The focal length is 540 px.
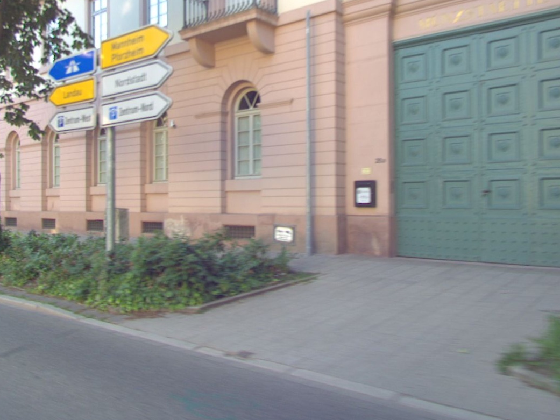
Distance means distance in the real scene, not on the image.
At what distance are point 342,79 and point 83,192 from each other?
10.8m

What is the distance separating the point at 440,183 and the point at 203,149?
6.15 metres

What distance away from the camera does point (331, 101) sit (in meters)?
11.9

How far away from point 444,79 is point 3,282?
30.8 ft

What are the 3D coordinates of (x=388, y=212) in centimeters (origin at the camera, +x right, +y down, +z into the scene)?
(227, 4, 1164)

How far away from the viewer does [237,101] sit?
46.0 feet

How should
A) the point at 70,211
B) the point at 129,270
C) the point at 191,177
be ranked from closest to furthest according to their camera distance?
the point at 129,270 → the point at 191,177 → the point at 70,211

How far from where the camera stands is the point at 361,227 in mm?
11919

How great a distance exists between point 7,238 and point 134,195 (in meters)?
5.32

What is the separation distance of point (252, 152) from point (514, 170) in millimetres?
6071

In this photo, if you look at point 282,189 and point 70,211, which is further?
point 70,211

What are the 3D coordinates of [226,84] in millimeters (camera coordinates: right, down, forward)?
(-1393, -3147, 13701)

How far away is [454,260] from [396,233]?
1.28 meters

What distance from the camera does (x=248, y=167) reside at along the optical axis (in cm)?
1395

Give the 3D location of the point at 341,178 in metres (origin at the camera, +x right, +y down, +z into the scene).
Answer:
(1.33, -0.68, 12.00)

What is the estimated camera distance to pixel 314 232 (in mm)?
12063

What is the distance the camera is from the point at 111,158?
17509mm

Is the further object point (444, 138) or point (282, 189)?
point (282, 189)

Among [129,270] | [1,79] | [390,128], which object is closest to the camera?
[129,270]

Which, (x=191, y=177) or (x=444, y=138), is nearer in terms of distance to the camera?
(x=444, y=138)

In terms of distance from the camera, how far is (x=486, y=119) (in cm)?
1077

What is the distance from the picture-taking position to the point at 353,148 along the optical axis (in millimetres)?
12106

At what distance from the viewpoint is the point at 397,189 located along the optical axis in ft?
38.8
